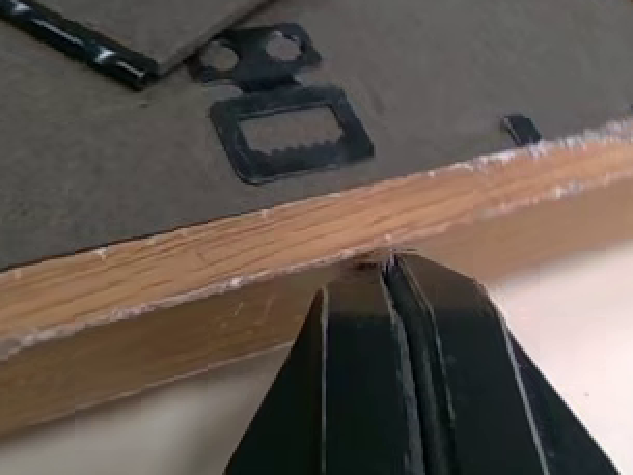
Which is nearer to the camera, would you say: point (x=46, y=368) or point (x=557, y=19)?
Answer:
point (x=46, y=368)
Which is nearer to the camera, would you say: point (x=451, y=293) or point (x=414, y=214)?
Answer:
point (x=451, y=293)
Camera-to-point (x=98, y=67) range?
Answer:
approximately 0.111 m
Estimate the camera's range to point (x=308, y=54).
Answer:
approximately 0.123 m
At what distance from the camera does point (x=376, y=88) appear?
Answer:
approximately 0.123 m
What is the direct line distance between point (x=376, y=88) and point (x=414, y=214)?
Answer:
approximately 0.025 m
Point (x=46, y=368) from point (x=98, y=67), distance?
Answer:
approximately 0.043 m
